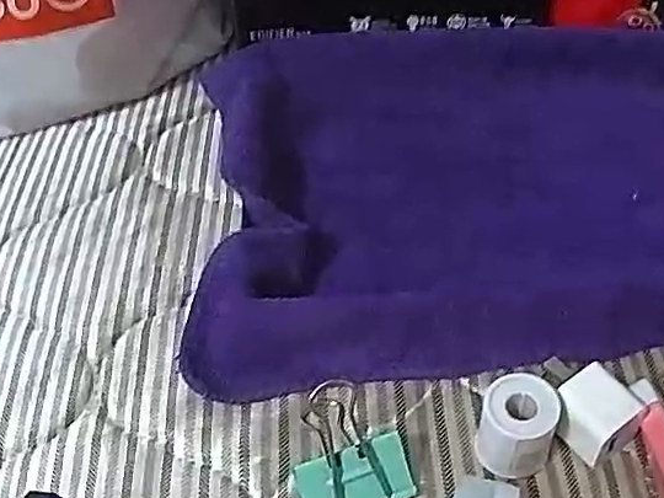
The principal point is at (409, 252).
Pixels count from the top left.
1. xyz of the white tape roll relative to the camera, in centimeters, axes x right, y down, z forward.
(4.6, 5.3, 27.9)
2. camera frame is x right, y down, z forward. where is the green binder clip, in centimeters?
(-1.6, 7.4, 26.8)
